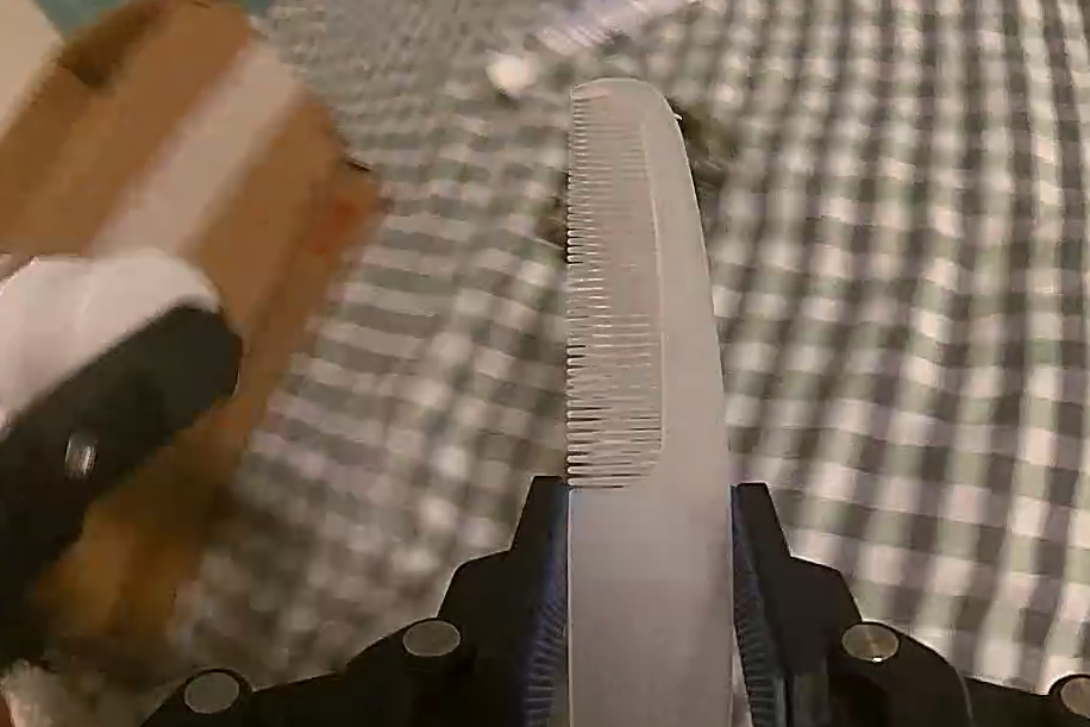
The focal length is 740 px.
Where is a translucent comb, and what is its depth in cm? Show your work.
Location: (645, 419)
Endpoints: (567, 485), (731, 484)
Apparent size = sqrt((731 - 567)^2 + (485 - 484)^2) = 164 px
Physical size: about 2.8 cm
Depth = focal length * physical size / apparent size = 740 * 2.8 / 164 = 12.6 cm
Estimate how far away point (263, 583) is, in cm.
24.7
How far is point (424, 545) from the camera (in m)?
0.232
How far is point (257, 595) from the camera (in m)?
0.245
